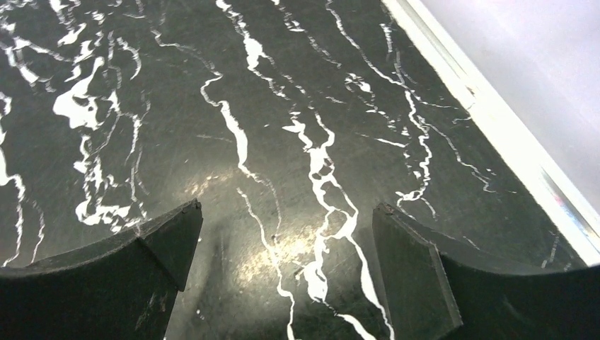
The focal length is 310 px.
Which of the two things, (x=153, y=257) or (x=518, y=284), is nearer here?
(x=518, y=284)

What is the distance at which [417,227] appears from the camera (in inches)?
4.25

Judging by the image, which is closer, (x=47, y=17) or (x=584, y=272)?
(x=584, y=272)

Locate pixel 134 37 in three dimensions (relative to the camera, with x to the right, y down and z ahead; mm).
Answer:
(-124, -101, 226)

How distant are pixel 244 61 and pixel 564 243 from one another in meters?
0.232

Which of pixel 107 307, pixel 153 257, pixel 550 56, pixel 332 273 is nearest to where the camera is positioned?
pixel 107 307

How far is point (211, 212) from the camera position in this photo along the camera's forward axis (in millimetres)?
180

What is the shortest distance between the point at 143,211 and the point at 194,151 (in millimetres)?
47

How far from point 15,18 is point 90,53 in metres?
0.071

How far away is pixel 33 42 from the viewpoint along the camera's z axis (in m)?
0.223

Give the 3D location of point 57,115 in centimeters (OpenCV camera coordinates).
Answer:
(-16.2, -3.9, 20.2)

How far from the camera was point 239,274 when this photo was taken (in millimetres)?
168

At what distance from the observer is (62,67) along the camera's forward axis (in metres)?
0.216

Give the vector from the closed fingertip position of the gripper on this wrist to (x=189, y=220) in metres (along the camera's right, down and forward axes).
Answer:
(-0.041, 0.003, -0.013)

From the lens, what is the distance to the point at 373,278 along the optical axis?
168mm

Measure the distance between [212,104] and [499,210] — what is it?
0.633 feet

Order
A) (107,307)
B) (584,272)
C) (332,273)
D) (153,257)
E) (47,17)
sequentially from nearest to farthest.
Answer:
(584,272)
(107,307)
(153,257)
(332,273)
(47,17)

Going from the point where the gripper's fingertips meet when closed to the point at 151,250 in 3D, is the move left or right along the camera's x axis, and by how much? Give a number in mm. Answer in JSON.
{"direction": "left", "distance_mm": 41}

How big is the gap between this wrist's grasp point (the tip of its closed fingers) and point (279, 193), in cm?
3.6

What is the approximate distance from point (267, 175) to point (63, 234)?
0.398 feet

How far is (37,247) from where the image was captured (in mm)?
171

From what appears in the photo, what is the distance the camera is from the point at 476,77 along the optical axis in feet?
0.741

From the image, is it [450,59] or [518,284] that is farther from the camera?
[450,59]

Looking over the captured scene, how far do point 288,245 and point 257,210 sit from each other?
2.7cm

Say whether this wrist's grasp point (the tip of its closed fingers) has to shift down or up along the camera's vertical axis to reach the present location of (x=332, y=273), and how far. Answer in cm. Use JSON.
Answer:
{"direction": "down", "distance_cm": 3.8}

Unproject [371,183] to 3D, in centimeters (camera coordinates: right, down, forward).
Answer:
(4.3, 0.6, 18.8)

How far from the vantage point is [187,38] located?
0.226 metres
